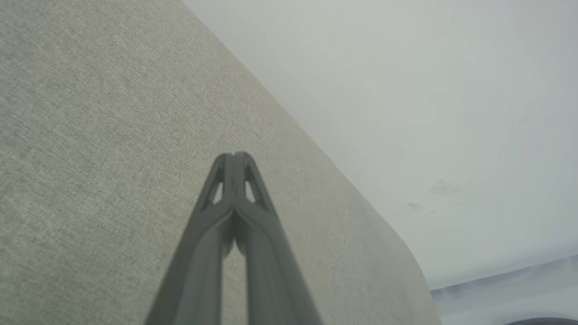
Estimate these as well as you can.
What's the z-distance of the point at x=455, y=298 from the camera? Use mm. 1189 mm
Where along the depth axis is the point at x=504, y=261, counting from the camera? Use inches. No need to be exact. 44 in
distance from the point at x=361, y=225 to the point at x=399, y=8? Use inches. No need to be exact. 16 in
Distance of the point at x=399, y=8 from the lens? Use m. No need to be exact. 0.58 m
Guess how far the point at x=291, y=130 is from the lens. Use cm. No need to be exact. 44 cm
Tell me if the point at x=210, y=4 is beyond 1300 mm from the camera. Nope
